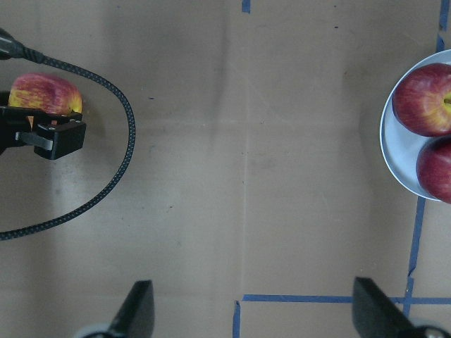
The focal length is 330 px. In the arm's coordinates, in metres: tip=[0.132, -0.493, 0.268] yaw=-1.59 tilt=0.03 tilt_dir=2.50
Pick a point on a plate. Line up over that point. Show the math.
Plate: pixel (402, 146)
Going straight down, the gripper lands at: (240, 189)
Gap right in the picture: about 0.203 m
Gap up in the picture: about 0.053 m
Picture right, in the arm's axes = (cos(yaw), sin(yaw)) = (cos(-1.59), sin(-1.59)) = (-0.019, -1.000)
Picture up, in the arm's axes = (-sin(yaw), cos(yaw)) = (1.000, -0.019)
Move = gap right * picture right + gap up * picture up = 0.203 * (-0.019, -1.000) + 0.053 * (1.000, -0.019) = (0.049, -0.204) m
New position = tip + move = (0.132, -0.493) + (0.049, -0.204) = (0.181, -0.697) m
Length of the move = sqrt(0.049^2 + (-0.204)^2) = 0.210 m
Lined up already (within 0.02 m)? 0.210 >= 0.02, so no
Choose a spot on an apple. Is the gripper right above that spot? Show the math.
Apple: pixel (421, 96)
Going straight down, the gripper lands at: (240, 189)
Gap right in the picture: about 0.188 m
Gap up in the picture: about 0.108 m
Picture right, in the arm's axes = (cos(yaw), sin(yaw)) = (cos(-1.59), sin(-1.59)) = (-0.019, -1.000)
Picture up, in the arm's axes = (-sin(yaw), cos(yaw)) = (1.000, -0.019)
Move = gap right * picture right + gap up * picture up = 0.188 * (-0.019, -1.000) + 0.108 * (1.000, -0.019) = (0.104, -0.190) m
New position = tip + move = (0.132, -0.493) + (0.104, -0.190) = (0.236, -0.683) m
Length of the move = sqrt(0.104^2 + (-0.190)^2) = 0.217 m
Lined up (within 0.02 m)? 0.217 >= 0.02, so no
